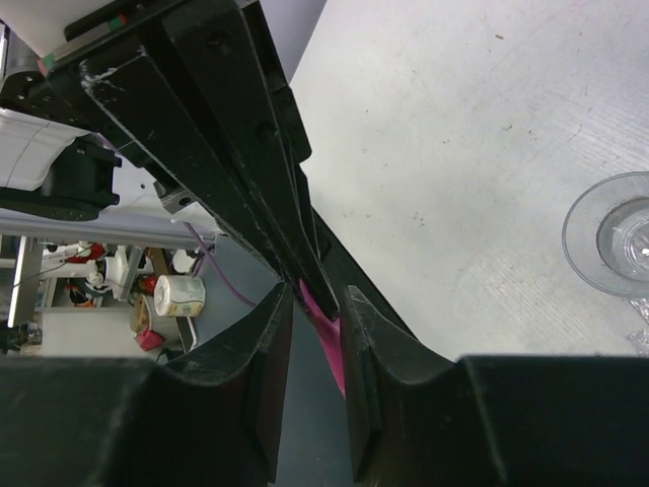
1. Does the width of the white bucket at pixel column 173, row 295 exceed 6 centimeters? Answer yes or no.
yes
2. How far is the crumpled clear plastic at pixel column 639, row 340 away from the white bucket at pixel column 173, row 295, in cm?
87.8 centimeters
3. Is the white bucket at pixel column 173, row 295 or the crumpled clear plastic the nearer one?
the crumpled clear plastic
